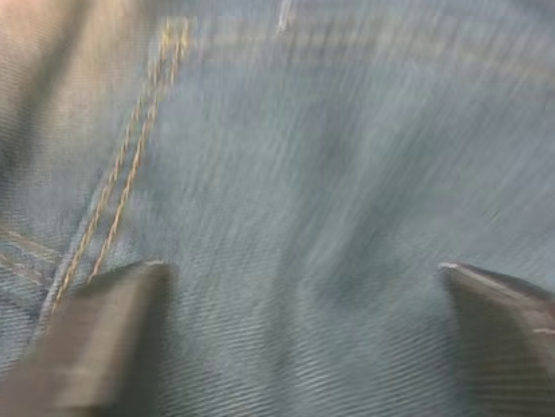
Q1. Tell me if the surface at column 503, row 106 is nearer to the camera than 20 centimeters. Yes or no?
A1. yes

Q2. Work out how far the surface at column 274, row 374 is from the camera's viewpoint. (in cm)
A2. around 10.8 centimeters

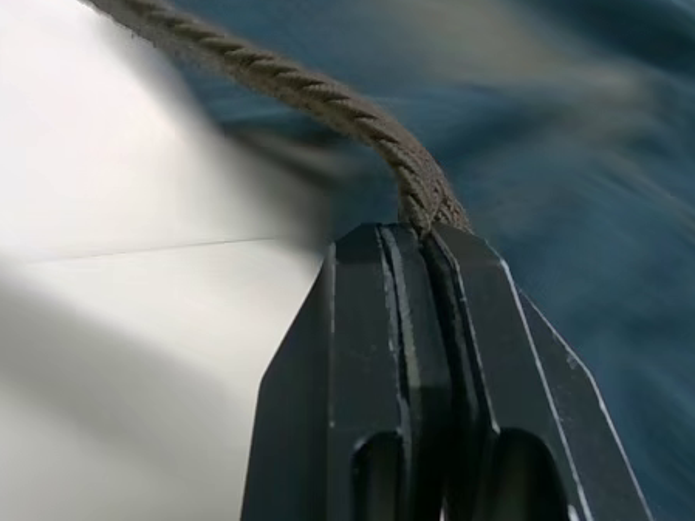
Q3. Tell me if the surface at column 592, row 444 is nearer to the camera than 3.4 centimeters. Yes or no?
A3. no

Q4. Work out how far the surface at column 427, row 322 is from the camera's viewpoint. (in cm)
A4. around 6.8 centimeters

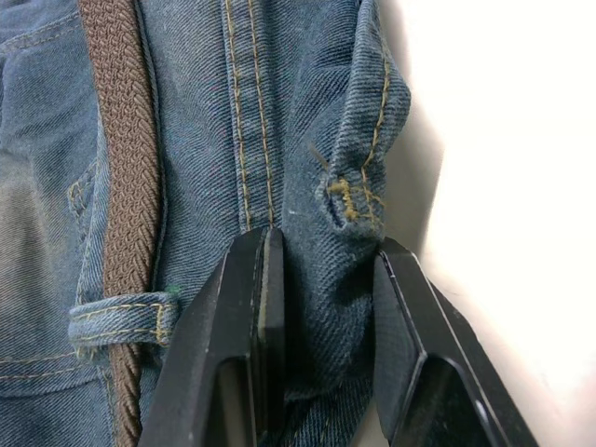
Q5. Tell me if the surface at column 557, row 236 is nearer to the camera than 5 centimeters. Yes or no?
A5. no

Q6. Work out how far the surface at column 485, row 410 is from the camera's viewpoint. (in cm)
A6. around 5.3 centimeters

